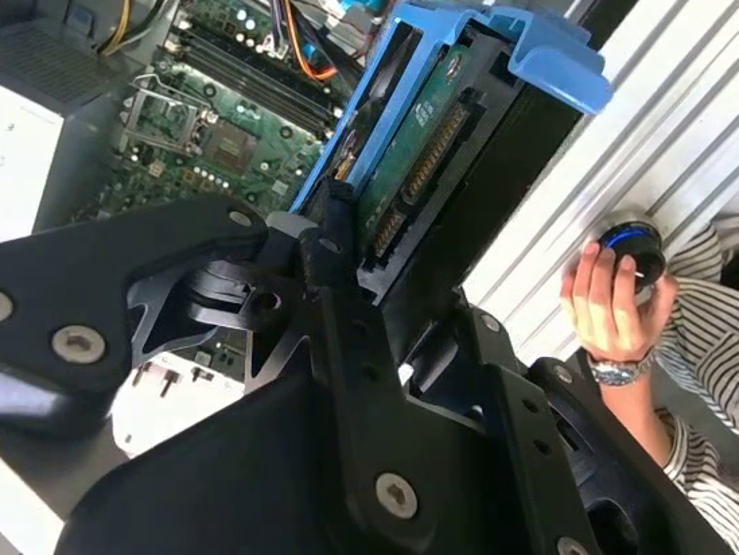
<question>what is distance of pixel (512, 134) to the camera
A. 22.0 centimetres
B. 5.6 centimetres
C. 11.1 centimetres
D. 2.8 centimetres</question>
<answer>C. 11.1 centimetres</answer>
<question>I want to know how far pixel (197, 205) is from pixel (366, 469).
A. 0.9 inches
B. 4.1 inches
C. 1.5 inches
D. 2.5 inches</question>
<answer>D. 2.5 inches</answer>
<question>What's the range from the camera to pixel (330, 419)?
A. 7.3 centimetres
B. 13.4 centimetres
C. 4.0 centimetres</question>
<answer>A. 7.3 centimetres</answer>
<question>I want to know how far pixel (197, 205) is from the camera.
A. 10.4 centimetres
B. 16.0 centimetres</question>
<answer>A. 10.4 centimetres</answer>
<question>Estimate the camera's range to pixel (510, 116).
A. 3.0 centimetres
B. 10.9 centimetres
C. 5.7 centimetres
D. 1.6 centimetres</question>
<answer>B. 10.9 centimetres</answer>
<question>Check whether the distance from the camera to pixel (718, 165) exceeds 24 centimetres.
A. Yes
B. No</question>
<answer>A. Yes</answer>
